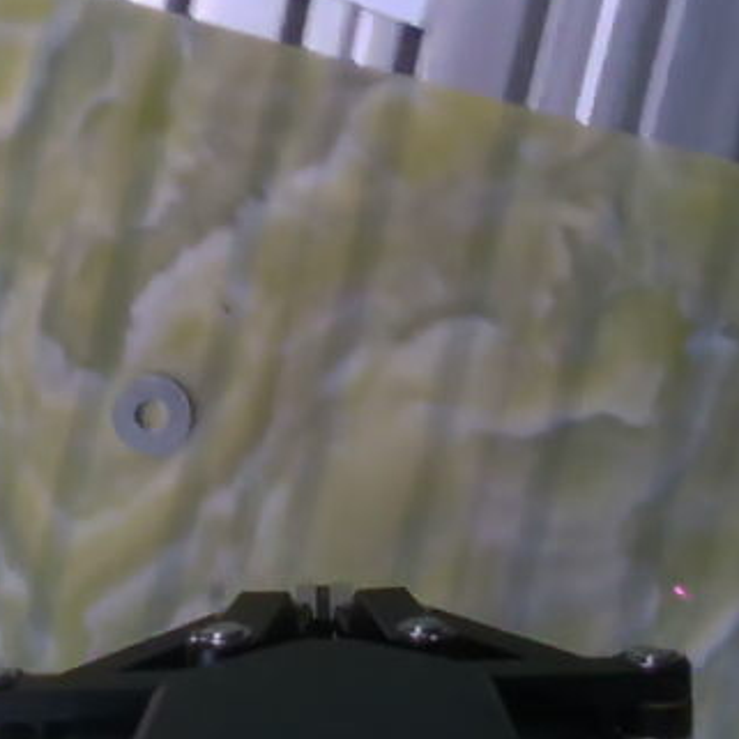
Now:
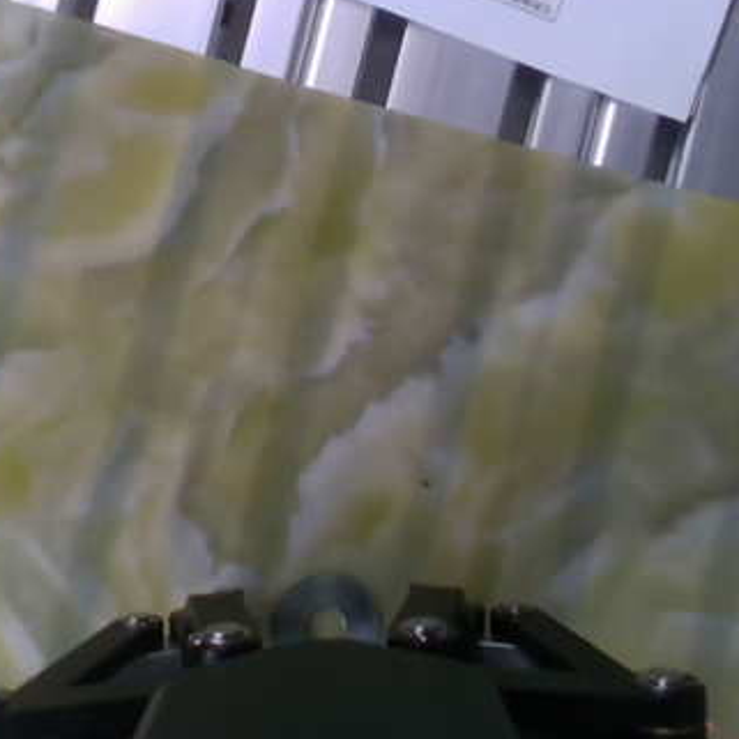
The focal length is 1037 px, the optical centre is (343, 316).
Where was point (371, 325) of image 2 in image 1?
[184, 189]
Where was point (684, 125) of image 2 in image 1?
[423, 30]
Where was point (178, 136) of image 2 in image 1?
[30, 44]
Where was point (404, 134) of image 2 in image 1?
[204, 39]
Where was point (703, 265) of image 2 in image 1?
[438, 140]
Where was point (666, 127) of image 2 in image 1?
[409, 32]
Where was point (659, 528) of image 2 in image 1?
[402, 340]
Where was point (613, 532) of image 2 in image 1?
[367, 344]
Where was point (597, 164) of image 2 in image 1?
[357, 61]
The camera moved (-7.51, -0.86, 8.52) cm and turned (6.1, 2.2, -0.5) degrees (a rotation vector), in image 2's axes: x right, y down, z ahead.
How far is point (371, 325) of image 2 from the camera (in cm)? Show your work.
Match in image 1: (184, 189)
Lens distortion: small
With the camera's turn undone = (184, 189) rotated by (-6.1, -2.2, 0.5) degrees = (145, 298)
Disparity in x = 145 − 371 = -226 px
Pixels from centre = 145 − 343 = -198 px
Depth = (focal length × move right − pixels from centre × move ahead) / disparity = (1037 × (-7.51) − (-198) × 8.52) / (-226) = (-7787.87 − (-1686.96)) / (-226) = -6100.91 / (-226) = 27.0 cm
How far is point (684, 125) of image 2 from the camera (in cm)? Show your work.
Match in image 1: (423, 30)
Lens distortion: small
With the camera's turn undone = (423, 30) rotated by (-6.1, -2.2, 0.5) degrees = (384, 147)
Disparity in x = 384 − 684 = -300 px
Pixels from centre = 384 − 343 = 41 px
Depth = (focal length × move right − pixels from centre × move ahead) / disparity = (1037 × (-7.51) − 41 × 8.52) / (-300) = (-7787.87 − 349.32) / (-300) = -8137.19 / (-300) = 27.1 cm
